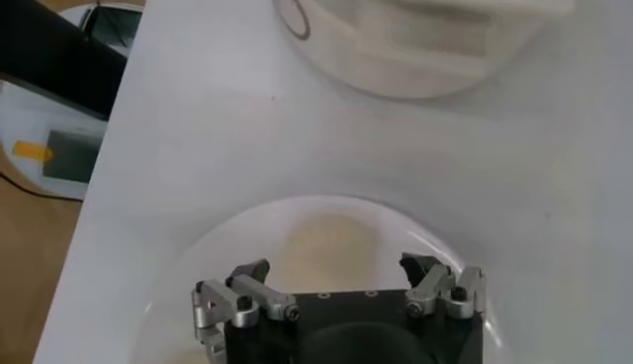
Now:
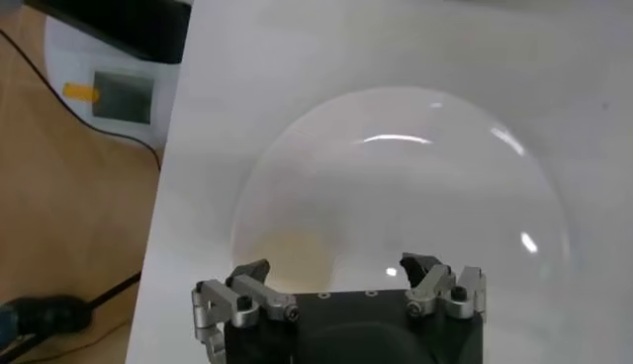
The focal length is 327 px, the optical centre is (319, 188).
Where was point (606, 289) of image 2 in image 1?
out of view
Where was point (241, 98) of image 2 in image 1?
[160, 194]
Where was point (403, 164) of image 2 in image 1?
[334, 272]
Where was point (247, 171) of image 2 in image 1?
[161, 277]
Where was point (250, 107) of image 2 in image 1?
[170, 204]
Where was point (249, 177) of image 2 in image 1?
[160, 287]
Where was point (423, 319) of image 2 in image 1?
on the gripper
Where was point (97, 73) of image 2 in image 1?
[52, 132]
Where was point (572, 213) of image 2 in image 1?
[521, 325]
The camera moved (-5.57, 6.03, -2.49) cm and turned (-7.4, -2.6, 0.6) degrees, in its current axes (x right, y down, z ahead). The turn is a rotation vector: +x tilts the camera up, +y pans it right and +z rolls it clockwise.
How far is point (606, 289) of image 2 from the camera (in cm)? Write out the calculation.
Match in image 1: out of view, so can't triangulate
Depth by eye ≈ 32.5 cm
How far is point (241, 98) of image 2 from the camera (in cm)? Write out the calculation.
Match in image 1: (160, 194)
Lens distortion: small
Corrected for the turn = (160, 194) rotated by (7.4, 2.6, -0.6) degrees = (177, 153)
Parallax in x = 177 − 241 = -64 px
Pixels from centre = 177 − 319 = -142 px
Depth = (focal length × move right − pixels from centre × move ahead) / parallax = (327 × (-5.57) − (-142) × (-2.49)) / (-64) = (-1821.39 − 353.58) / (-64) = -2174.97 / (-64) = 34.0 cm
